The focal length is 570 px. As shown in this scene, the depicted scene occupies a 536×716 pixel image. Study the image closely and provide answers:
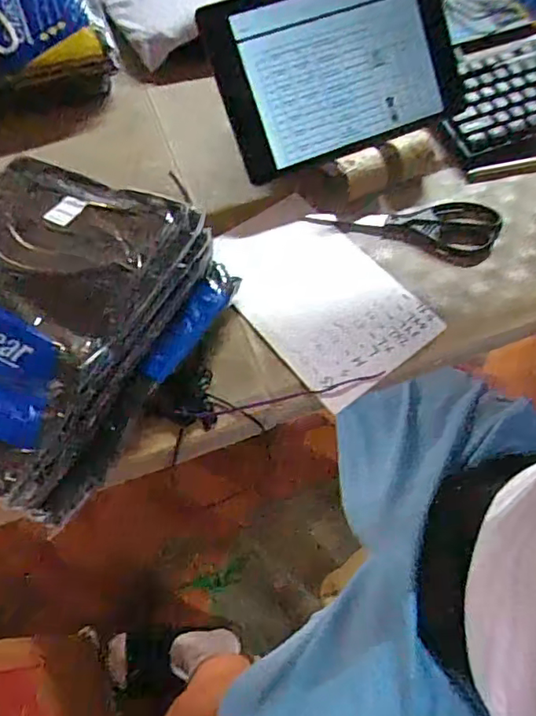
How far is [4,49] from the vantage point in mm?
626

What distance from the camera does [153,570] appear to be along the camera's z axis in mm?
1109

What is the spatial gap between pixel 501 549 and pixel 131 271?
40.2 centimetres

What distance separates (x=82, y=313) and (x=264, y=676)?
1.412ft

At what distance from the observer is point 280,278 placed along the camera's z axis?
0.546 metres

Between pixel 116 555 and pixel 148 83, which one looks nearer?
pixel 148 83

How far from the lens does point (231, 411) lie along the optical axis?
1.597ft

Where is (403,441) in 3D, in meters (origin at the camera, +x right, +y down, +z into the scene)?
(0.168, 0.103, 0.706)

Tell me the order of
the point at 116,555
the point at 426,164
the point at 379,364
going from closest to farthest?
the point at 379,364 → the point at 426,164 → the point at 116,555

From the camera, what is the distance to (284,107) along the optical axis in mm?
557

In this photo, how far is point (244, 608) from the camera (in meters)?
1.122

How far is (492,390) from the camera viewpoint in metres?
0.684

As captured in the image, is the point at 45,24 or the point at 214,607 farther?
the point at 214,607

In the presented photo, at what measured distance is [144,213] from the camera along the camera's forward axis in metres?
0.484

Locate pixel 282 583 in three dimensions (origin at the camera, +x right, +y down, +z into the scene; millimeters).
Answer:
(29, 453, 1144)

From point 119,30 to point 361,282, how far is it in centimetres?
44.2

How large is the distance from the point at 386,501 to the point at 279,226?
34.8cm

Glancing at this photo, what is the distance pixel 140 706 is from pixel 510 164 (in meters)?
1.083

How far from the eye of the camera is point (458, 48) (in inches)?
27.30

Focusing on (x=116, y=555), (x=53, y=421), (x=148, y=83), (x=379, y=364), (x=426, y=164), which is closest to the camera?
(x=53, y=421)

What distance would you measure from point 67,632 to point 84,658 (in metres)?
0.059

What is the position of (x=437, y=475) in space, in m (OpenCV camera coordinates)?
(0.197, 0.137, 0.662)

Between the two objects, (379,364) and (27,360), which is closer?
(27,360)
